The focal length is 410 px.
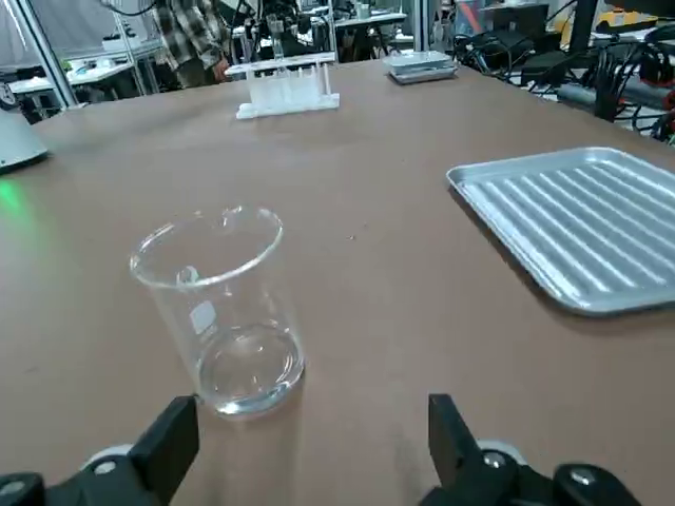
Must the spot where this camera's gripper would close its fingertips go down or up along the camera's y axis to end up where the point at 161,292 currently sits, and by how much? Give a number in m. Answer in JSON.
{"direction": "up", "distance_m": 0.036}

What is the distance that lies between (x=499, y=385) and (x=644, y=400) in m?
0.07

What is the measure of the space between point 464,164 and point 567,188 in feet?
0.42

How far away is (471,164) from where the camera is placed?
50.7 cm

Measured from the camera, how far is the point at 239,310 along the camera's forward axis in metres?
0.22

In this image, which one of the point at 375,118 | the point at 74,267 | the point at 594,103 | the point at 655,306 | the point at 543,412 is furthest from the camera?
the point at 375,118

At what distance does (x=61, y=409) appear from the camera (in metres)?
0.25

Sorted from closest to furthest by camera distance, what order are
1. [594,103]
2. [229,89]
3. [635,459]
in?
[635,459] < [594,103] < [229,89]

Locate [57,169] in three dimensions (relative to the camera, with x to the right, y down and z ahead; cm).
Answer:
(-49.9, -15.2, 71.8)

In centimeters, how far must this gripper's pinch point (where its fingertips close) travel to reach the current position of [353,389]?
9.0

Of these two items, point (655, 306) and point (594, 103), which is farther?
point (594, 103)

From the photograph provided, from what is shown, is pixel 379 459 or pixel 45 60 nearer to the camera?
pixel 379 459

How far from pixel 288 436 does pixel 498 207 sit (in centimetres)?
29.6

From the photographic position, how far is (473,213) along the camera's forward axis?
0.40 m

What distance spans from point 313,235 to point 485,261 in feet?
0.53

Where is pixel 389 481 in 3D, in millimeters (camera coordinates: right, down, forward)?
(24, 107, 192)

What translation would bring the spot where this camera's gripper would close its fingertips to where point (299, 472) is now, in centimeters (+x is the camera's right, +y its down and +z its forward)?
(-1.1, 5.3, 4.5)

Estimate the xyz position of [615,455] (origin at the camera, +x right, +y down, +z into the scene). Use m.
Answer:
(0.129, 0.094, 0.190)

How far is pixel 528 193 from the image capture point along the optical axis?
0.41 m

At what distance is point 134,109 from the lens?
1146 millimetres

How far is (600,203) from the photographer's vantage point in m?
0.38

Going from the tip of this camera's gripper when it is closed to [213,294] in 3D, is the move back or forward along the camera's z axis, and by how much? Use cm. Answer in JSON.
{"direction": "forward", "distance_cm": 4.8}

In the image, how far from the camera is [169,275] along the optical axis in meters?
0.23

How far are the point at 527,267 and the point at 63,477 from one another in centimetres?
32.0

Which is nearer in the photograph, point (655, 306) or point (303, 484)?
point (303, 484)

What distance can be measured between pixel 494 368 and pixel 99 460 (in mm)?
208

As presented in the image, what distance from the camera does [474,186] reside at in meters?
0.44
